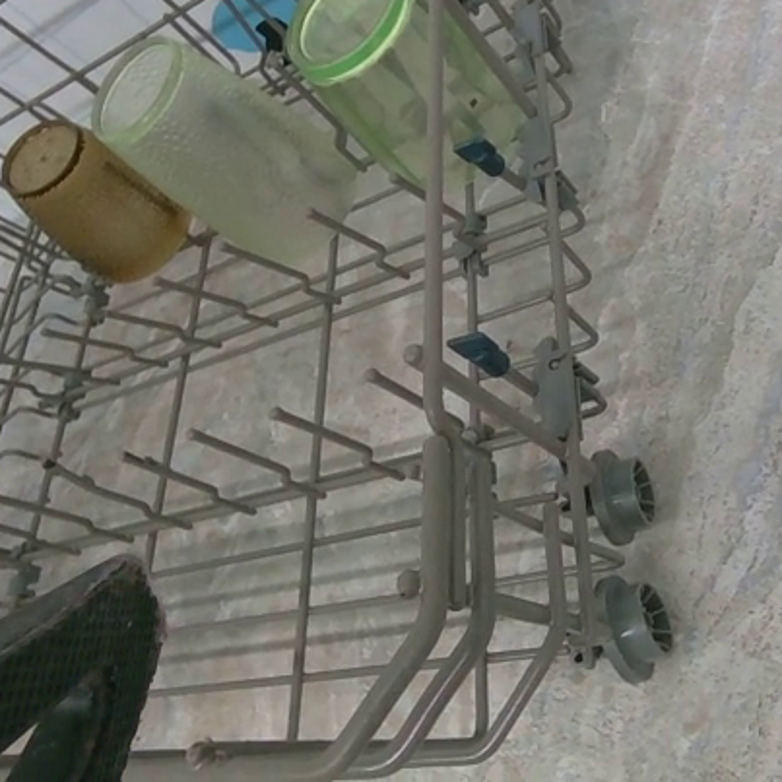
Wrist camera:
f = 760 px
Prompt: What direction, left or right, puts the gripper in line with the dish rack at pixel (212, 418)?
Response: Left.

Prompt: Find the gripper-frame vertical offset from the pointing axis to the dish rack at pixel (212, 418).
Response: Down by 184 millimeters.

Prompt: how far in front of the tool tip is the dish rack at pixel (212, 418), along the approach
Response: Approximately 315 millimeters.

